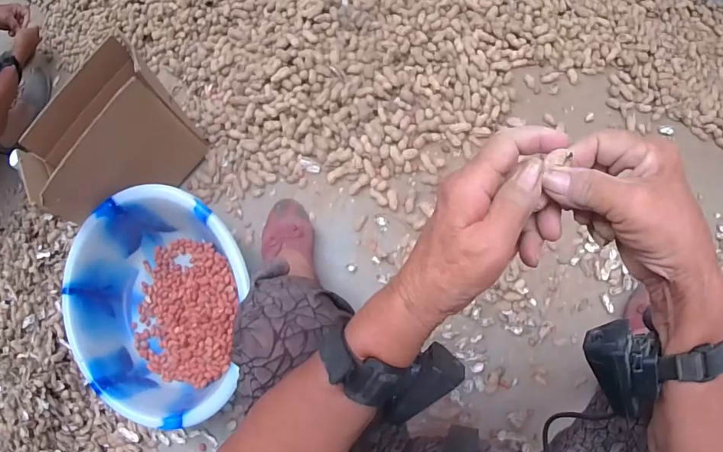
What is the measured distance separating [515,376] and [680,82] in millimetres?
632

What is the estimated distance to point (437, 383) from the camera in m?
0.306

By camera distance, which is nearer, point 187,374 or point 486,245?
point 486,245

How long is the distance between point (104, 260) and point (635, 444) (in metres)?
0.771

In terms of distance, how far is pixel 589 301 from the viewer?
2.276ft

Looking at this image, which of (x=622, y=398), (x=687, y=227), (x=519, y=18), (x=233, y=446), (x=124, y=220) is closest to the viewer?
(x=687, y=227)

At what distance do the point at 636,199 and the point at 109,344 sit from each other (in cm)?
77.4

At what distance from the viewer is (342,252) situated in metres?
0.773

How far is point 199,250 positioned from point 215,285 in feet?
0.215

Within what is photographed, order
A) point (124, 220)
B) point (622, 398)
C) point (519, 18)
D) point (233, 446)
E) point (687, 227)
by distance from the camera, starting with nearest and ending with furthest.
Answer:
1. point (687, 227)
2. point (622, 398)
3. point (233, 446)
4. point (124, 220)
5. point (519, 18)

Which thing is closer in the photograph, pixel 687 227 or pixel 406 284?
pixel 687 227

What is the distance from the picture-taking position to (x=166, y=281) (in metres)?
0.761

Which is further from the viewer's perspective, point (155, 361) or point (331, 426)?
point (155, 361)

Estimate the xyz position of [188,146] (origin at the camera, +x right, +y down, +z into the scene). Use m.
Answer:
(-0.315, -0.128, 0.794)

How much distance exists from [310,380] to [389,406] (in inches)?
2.71

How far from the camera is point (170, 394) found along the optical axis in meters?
0.697

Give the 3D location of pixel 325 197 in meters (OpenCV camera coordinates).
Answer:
(-0.062, -0.047, 0.793)

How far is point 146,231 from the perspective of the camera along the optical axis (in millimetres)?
778

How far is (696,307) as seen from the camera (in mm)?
219

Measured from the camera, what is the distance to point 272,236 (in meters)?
0.735

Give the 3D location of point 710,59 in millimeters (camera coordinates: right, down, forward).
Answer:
(699, -330, 719)

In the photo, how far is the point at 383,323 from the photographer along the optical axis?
0.894 ft

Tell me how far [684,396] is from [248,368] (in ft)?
0.983
